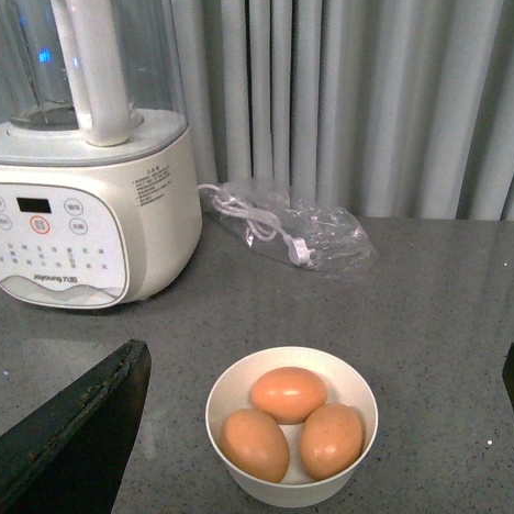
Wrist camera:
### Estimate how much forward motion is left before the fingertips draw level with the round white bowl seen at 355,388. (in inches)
6.1 in

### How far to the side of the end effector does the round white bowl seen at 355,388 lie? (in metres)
Right: 0.044 m

